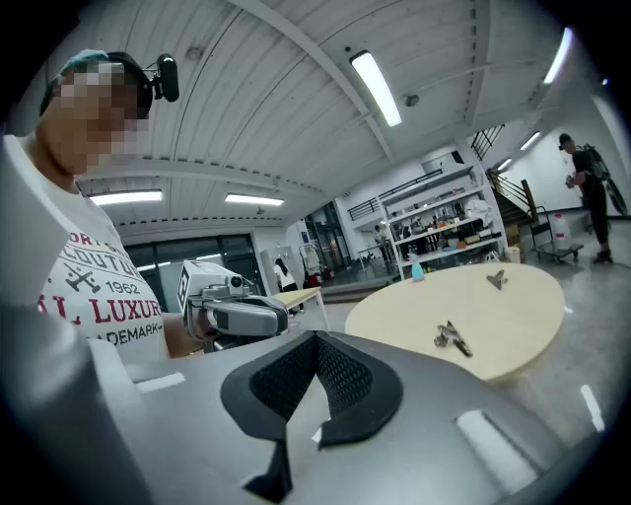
Verify: the surface at (241, 246) has smaller depth from the camera than the surface at (178, 265). Yes or no?
Answer:
no
Tell me if the surface at (385, 167) is beyond 1.9 m from the camera. Yes or no?
Answer:
yes
Find the distance between the surface at (198, 219) and the camera. A rough figure will do.
Answer:
2.7 m
Which is closer: the surface at (353, 169), the surface at (191, 203)?
Answer:
the surface at (191, 203)
Depth of the surface at (310, 312) from the viewer? A rough figure will do.
Answer:
3.1 m
Tell me the distance between the surface at (310, 312) and the surface at (241, 246). A rough figure will do.
Answer:
2.4 m
